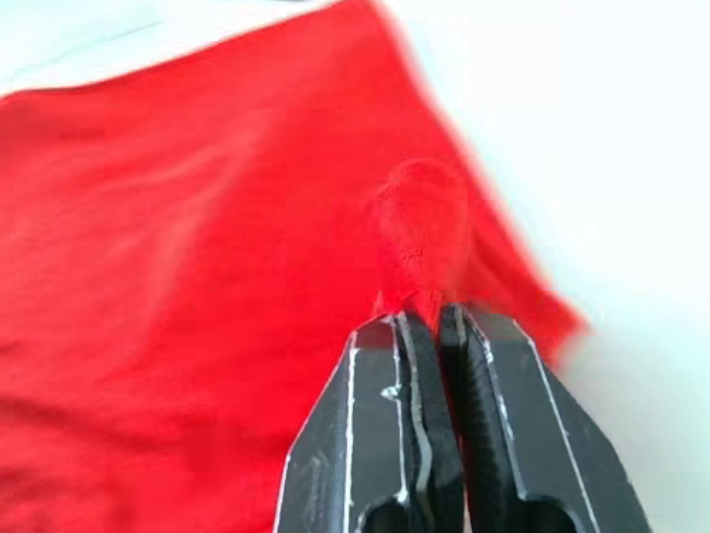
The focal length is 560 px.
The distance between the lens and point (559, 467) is 2.3 inches.
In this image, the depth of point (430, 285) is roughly 3.6 inches.
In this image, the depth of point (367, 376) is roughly 2.7 inches.
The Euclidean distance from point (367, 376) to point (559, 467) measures 0.9 inches.
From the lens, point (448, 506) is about 2.4 inches away.
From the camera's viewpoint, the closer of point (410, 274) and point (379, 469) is point (379, 469).
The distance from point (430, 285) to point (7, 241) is 7.7 inches.
